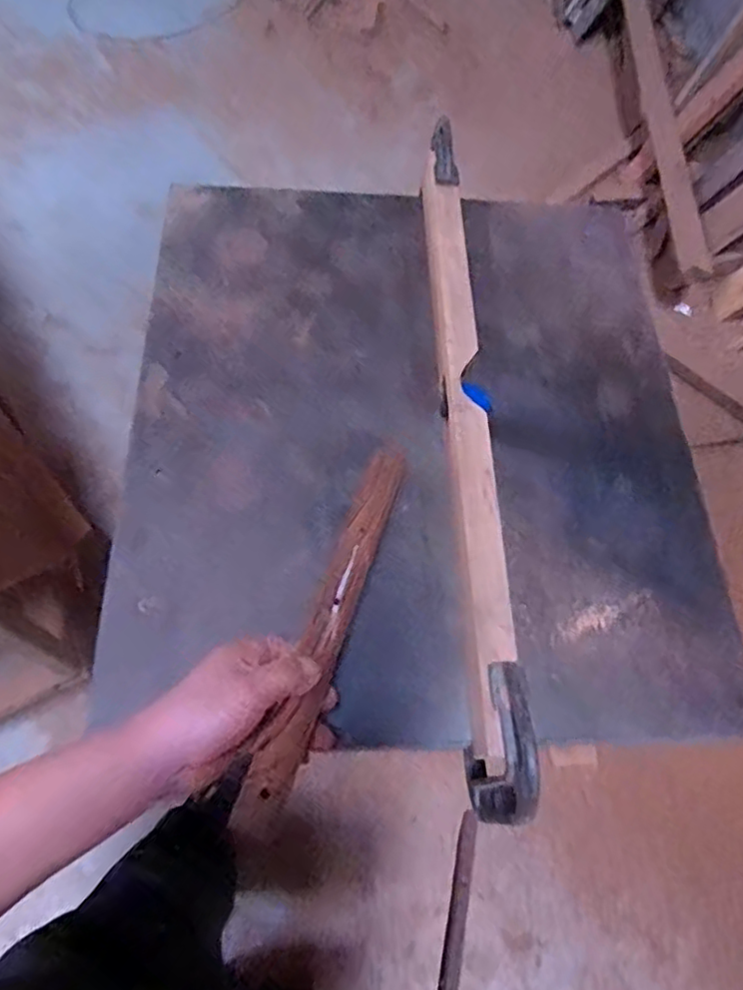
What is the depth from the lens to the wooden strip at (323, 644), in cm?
49.1
